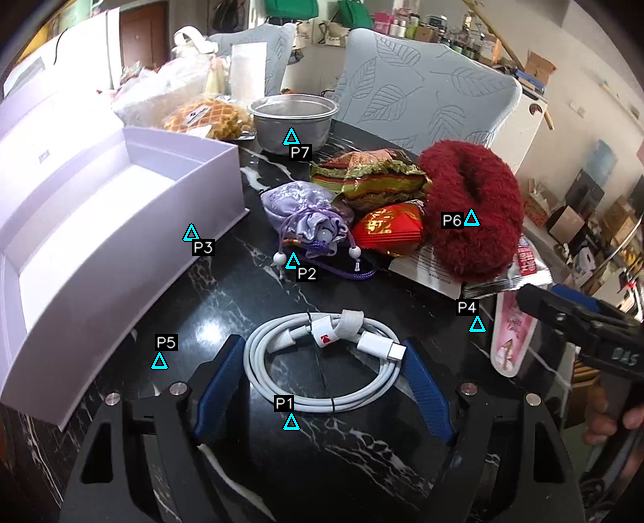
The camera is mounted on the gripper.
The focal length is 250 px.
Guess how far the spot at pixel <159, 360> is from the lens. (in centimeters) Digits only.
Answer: 11
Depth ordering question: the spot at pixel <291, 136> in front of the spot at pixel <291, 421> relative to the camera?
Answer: No
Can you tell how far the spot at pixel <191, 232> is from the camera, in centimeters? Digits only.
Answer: 14
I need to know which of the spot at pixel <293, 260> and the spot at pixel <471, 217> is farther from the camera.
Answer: spot at pixel <293, 260>
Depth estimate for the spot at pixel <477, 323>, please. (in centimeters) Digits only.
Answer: 14
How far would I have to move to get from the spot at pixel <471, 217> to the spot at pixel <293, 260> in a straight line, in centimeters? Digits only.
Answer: 11
